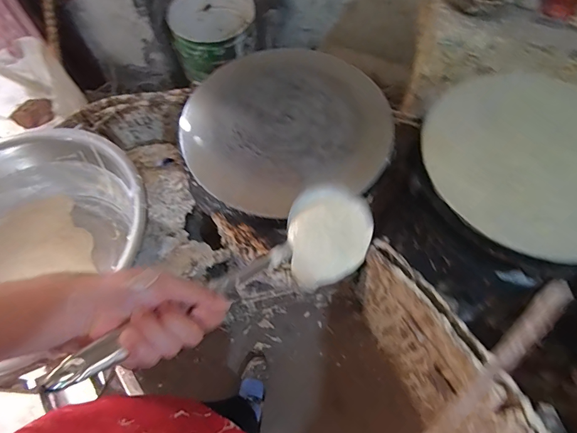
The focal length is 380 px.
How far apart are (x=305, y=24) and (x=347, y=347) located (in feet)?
4.405

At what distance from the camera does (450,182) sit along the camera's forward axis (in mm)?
646

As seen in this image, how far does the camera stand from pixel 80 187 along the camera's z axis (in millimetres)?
952

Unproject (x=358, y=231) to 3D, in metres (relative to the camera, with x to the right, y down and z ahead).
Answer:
(0.079, 0.017, 0.435)

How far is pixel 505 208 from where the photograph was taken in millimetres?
620

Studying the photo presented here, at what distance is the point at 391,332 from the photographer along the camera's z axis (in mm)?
1138

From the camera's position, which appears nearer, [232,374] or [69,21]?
[232,374]

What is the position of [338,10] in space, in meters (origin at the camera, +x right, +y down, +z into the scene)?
(0.211, -0.860, 1.606)

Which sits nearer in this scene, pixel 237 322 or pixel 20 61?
pixel 20 61

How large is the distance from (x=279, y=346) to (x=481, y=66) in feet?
3.505

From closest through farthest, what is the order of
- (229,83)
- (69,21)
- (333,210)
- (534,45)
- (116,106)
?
1. (333,210)
2. (229,83)
3. (534,45)
4. (116,106)
5. (69,21)

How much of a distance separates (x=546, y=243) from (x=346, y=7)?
136.2cm

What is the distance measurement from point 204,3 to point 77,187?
92.5 centimetres

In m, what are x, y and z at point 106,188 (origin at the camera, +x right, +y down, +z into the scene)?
(-0.442, -0.068, 0.935)

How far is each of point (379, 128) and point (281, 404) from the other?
3.359ft

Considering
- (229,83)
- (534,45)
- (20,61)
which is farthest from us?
(20,61)

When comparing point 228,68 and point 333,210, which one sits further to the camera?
point 228,68

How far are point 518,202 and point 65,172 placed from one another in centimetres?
96.0

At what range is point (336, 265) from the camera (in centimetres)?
44.0

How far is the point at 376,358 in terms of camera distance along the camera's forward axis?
4.321 feet

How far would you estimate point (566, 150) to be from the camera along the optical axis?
0.663 m

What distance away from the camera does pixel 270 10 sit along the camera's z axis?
1.601 m

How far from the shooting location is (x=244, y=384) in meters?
1.259
